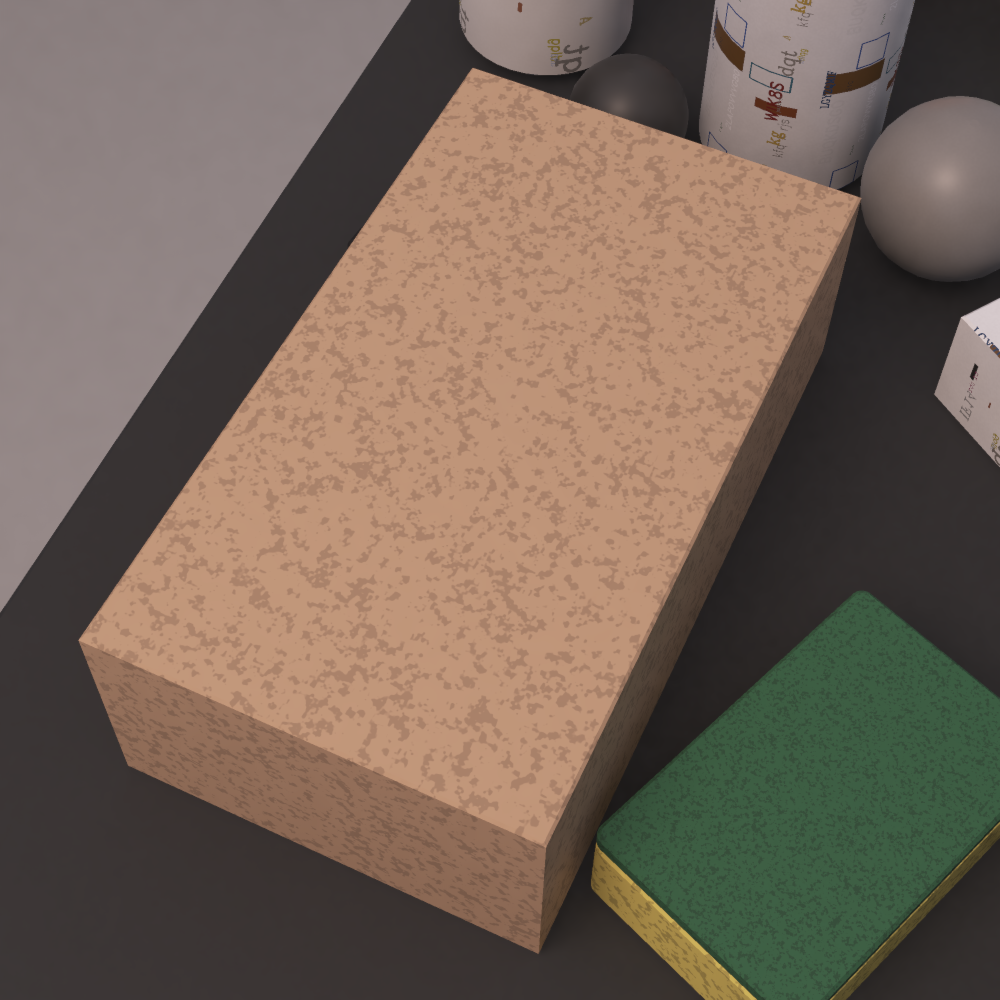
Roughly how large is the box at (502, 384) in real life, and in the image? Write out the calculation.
True span ~ 22.2 cm
Opposite edges: (289, 839), (627, 120)
Span in the image = sqrt((627 - 289)**2 + (839 - 120)**2) = 794 px
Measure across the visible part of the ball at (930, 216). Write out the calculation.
True span ~ 5.4 cm
Opposite edges: (930, 101), (930, 279)
Span in the image = 279 - 101 = 178 px
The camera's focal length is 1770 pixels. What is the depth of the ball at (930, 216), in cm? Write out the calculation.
Depth = focal length * true span / span in the image = 1770 * 5.4 / 178 = 53.7 cm
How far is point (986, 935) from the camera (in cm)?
44.8
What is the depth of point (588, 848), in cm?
46.0
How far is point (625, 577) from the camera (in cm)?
42.4
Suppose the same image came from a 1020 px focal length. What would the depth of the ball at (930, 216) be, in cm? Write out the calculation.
Depth = focal length * true span / span in the image = 1020 * 5.4 / 178 = 30.9 cm
